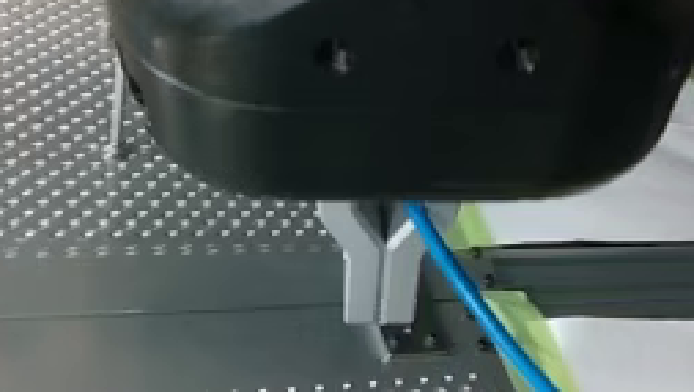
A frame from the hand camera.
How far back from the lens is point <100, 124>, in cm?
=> About 67 centimetres.
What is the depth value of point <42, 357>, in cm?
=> About 51 centimetres.
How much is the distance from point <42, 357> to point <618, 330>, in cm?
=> About 45 centimetres.
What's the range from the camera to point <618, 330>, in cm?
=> About 68 centimetres.
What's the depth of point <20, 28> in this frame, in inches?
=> About 29 inches.
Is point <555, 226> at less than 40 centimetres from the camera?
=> No.
